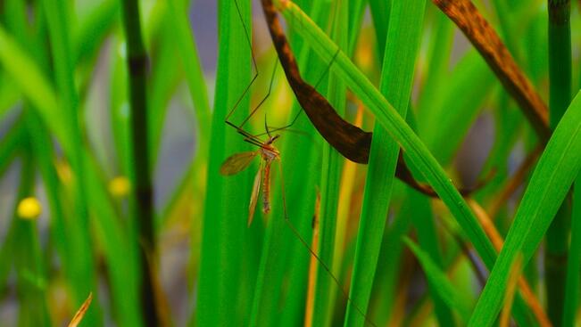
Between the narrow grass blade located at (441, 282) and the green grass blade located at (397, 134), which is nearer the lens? The green grass blade
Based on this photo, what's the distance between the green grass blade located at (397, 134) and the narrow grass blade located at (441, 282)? ~68 mm
